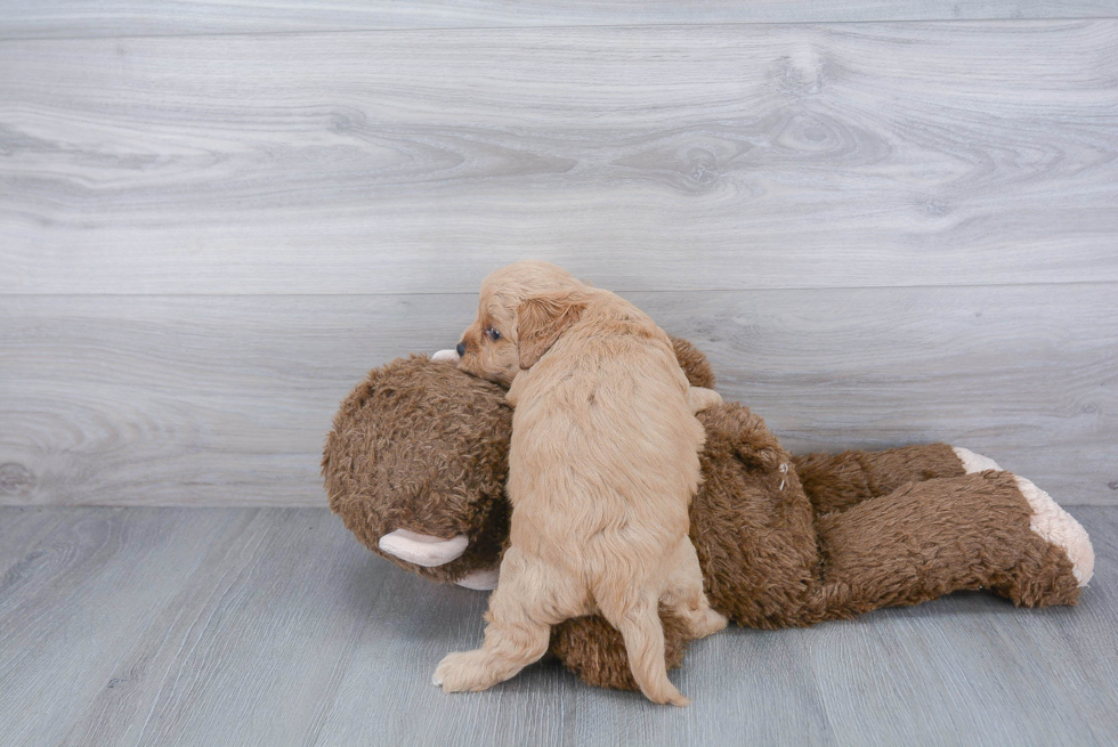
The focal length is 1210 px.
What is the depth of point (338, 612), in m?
0.989
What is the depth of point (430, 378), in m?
0.939
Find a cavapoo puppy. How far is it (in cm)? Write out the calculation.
Location: (588, 473)
Edge pixels: (570, 275), (653, 699)
Size in pixels = sqrt((653 - 570)**2 + (699 - 275)**2) = 432 px
Real size ~ 30.3 cm
Depth = focal length * real size / size in pixels = 1210 * 30.3 / 432 = 84.9 cm
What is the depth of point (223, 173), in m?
1.065
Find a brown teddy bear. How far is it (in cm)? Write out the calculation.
Location: (738, 510)
Edge pixels: (322, 470), (1092, 561)
Size in pixels = sqrt((1092 - 322)**2 + (561 - 470)**2) = 775 px
Real size ~ 59.9 cm
Depth = focal length * real size / size in pixels = 1210 * 59.9 / 775 = 93.5 cm
